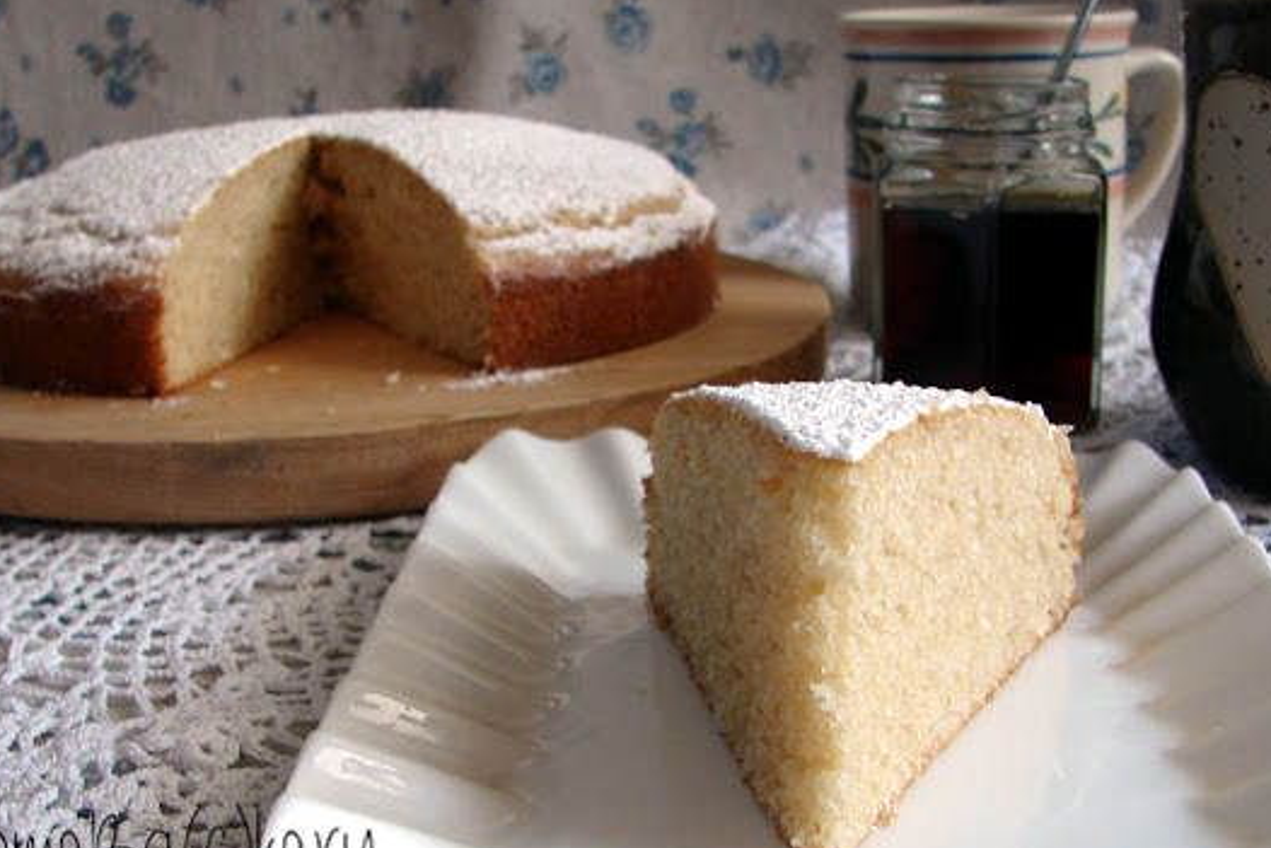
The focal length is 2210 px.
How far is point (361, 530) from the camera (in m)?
0.56
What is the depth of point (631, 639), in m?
0.49
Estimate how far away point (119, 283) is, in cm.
61.3
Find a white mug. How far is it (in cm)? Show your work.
Location: (1008, 56)
Edge pixels: (849, 93), (1182, 107)
Span in pixels = sqrt((1182 - 849)**2 + (107 - 93)**2) = 333 px
Physical span ~ 10.0 cm
Distance from the camera = focal length * physical span / span in pixels = 2210 * 10.0 / 333 = 66.4 cm
